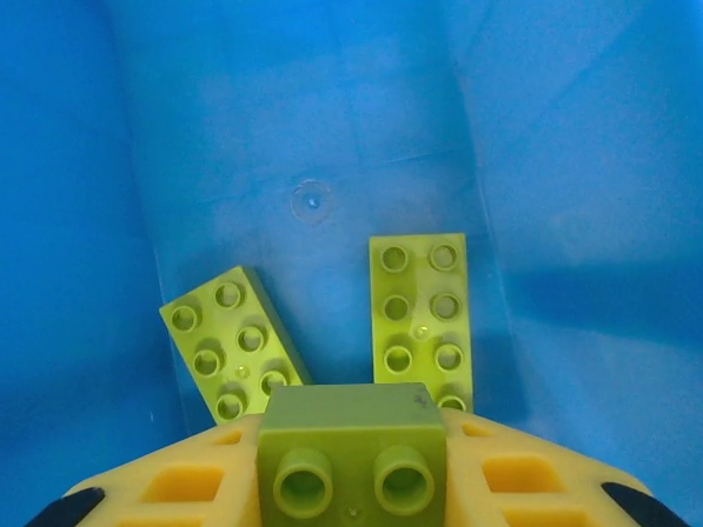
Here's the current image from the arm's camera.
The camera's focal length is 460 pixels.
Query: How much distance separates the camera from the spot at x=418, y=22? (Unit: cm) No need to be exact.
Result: Depth: 17 centimetres.
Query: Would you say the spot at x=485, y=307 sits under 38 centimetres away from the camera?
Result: Yep
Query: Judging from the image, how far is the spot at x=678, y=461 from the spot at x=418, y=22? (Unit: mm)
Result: Straight line: 158 millimetres.
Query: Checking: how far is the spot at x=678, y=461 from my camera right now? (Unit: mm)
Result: That's 87 millimetres.
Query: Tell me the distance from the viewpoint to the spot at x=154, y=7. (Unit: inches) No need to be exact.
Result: I'd estimate 7 inches.
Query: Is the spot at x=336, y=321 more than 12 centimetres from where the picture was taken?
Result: Yep
